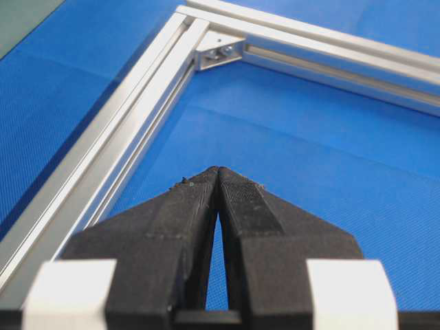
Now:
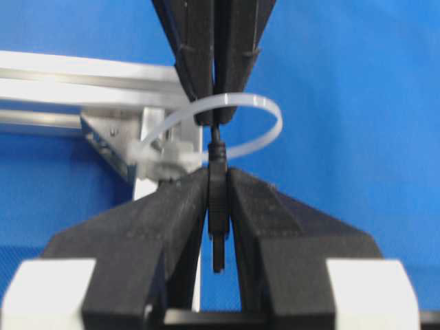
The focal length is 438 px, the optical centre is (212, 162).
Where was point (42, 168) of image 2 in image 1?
[438, 137]
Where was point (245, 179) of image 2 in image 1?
on the gripper
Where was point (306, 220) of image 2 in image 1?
on the gripper
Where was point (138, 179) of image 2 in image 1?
out of view
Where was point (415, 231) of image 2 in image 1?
out of view
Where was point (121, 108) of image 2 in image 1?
out of view
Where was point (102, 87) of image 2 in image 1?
out of view
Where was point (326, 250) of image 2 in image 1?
on the gripper
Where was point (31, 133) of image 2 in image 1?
[429, 114]
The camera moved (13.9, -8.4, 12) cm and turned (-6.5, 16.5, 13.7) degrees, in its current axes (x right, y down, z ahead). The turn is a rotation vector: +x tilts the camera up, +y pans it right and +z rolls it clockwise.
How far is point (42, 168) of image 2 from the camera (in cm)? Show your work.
Match in image 1: (438, 137)
Lens distortion: small
Corrected for the turn = (438, 137) rotated by (6.5, -16.5, -13.7) degrees = (282, 57)
Shift in x = 282 − 42 = 240 px
Pixels from centre = 282 − 212 = 70 px
Depth = (focal length × move right − pixels from centre × move ahead) ÷ shift = (438 × 13.9 − 70 × 12) ÷ 240 = (6088.2 − 840) ÷ 240 = 5248.2 ÷ 240 = 21.9 cm
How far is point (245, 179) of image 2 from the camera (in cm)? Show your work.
Match in image 1: it moves with the camera, so can't triangulate
Estimated depth ≈ 13.3 cm
